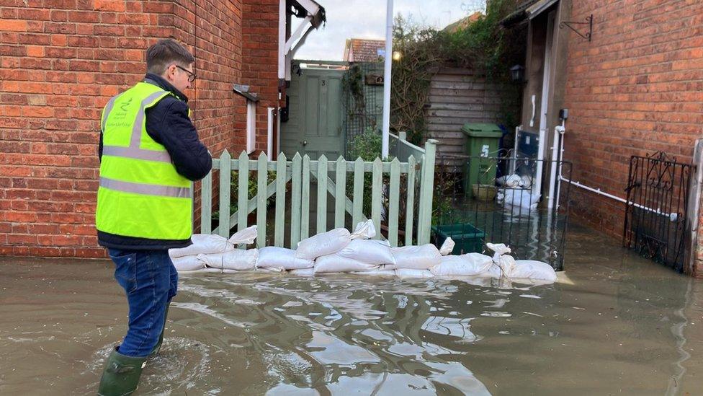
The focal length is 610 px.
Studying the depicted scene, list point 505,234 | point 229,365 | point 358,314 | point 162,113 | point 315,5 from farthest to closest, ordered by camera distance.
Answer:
point 315,5
point 505,234
point 358,314
point 229,365
point 162,113

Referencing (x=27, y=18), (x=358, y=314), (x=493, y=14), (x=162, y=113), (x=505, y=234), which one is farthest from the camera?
(x=493, y=14)

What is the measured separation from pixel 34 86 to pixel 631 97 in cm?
662

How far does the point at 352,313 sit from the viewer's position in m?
4.49

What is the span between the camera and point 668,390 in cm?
341

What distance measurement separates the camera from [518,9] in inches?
449

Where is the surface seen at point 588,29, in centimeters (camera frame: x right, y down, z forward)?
(346, -246, 891)

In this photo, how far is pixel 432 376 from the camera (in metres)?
3.47

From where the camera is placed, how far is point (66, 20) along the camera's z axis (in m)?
5.38

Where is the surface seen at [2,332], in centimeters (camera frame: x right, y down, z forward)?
(-221, 85, 387)

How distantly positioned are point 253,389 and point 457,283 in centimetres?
261

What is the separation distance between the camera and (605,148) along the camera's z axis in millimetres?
8250

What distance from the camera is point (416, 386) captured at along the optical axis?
131 inches

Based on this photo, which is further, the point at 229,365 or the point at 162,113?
the point at 229,365

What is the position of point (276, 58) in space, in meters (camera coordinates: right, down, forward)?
(-1.09, -2.04, 8.93)

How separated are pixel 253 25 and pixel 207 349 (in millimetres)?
6124

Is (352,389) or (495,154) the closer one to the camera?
(352,389)

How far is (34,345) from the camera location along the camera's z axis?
12.1ft

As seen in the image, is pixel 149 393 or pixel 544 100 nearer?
pixel 149 393

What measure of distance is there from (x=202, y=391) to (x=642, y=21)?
6.77 meters

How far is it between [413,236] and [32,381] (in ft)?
13.1

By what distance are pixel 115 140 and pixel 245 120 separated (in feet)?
18.1

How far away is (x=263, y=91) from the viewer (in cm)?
906
